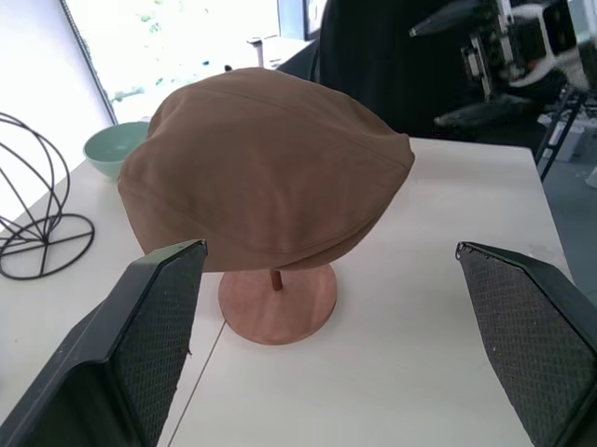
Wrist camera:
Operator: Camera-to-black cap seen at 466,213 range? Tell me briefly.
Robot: I don't see a black cap.
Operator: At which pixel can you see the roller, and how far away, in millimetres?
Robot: This photo doesn't show any roller.
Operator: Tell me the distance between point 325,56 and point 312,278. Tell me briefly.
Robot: It's about 605 mm.
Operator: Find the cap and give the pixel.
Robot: 266,167
